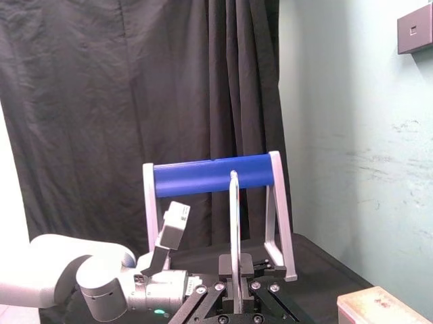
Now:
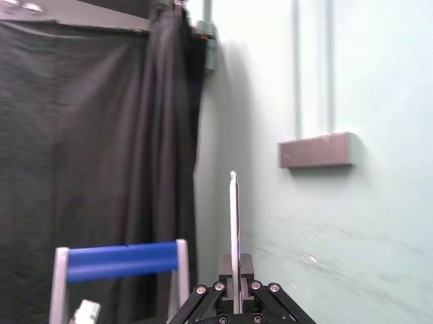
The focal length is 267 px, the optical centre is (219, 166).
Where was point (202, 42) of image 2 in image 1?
out of view
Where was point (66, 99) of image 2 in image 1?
[133, 29]
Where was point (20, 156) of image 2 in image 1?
[104, 96]
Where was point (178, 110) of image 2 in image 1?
[253, 10]
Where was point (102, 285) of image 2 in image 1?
[194, 213]
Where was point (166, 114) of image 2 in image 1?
[238, 18]
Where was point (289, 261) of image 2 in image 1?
[412, 177]
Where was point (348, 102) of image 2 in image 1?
out of view
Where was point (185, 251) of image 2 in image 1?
[280, 164]
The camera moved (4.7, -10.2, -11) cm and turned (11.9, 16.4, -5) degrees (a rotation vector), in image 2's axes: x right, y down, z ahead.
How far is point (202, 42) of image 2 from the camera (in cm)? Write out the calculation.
Same point in image 1: out of view, so can't triangulate
Depth by eye ≈ 132.7 cm
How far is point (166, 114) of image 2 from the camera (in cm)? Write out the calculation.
Same point in image 1: (238, 18)
Lens distortion: small
With the camera's turn undone = (238, 18) rotated by (-11.9, -16.4, 5) degrees = (172, 81)
Disparity in y = 81 - 114 = -33 px
Pixels from centre = 81 - 166 = -85 px
Depth = (focal length * move down - pixels from centre * move ahead) / disparity = (267 * (-10.2) - (-85) * (-11)) / (-33) = (-2723.4 - 935) / (-33) = -3658.4 / (-33) = 110.9 cm
